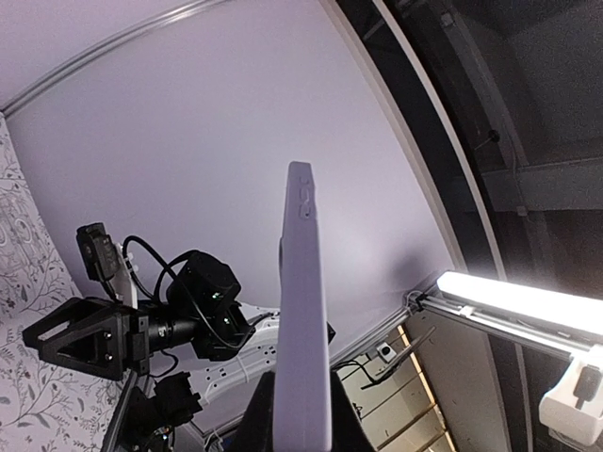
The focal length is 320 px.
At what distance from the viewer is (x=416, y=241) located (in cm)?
90.7

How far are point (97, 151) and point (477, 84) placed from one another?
241.2 cm

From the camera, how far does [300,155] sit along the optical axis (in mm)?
796

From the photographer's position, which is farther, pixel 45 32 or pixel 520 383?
pixel 520 383

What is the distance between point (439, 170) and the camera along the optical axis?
2.635 metres

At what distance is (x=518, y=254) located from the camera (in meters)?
2.222

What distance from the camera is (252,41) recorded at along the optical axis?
75.5 cm

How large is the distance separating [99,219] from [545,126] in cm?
250.1

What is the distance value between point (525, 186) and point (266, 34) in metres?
2.157

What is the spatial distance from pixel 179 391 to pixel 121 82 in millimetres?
704

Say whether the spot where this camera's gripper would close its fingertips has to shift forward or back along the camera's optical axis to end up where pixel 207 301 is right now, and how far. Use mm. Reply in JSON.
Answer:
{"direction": "forward", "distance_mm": 235}

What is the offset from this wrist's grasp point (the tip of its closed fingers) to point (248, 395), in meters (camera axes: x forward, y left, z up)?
(0.679, 0.136, -0.414)

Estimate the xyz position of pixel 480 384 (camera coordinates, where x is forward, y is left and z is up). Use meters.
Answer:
(3.226, -2.264, -2.035)

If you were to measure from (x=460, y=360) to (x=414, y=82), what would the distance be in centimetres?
324.3

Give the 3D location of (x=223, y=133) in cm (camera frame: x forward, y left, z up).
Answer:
(73.9, 18.0, 21.2)

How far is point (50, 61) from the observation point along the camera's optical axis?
0.544 metres

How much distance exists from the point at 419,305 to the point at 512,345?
8.848ft

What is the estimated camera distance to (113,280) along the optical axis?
0.914 ft

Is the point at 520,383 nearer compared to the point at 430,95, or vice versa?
the point at 430,95

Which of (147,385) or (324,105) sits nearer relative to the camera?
(147,385)

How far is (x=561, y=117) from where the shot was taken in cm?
156.6

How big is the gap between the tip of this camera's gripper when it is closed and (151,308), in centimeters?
27.4

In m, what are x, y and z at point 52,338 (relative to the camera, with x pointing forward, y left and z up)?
(0.196, 0.200, -0.095)

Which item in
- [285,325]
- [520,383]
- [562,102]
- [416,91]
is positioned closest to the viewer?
[285,325]

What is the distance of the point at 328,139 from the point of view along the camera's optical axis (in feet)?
2.689

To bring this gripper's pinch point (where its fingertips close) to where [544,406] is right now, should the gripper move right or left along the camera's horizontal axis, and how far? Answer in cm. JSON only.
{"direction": "right", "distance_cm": 36.0}

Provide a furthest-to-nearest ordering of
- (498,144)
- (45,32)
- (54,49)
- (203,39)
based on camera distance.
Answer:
(498,144) > (203,39) > (54,49) > (45,32)
